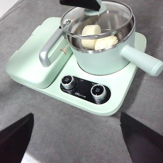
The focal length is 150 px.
Should the hand be moved left or right to match up with the steel handle at pixel 47,51? Tell me briefly. Left, I think.
Should the hand be moved left or right to match up with the small steamer at pixel 105,56? Tell me briefly. Right, I think.
How much further along its pointing direction must the tool tip go to reach the level of the small steamer at pixel 105,56? Tell me briefly. About 8.5 inches along the axis.
The steel handle at pixel 47,51 — how far ahead of the fingertips along the approach axis? Tell me briefly. 11.1 inches ahead.
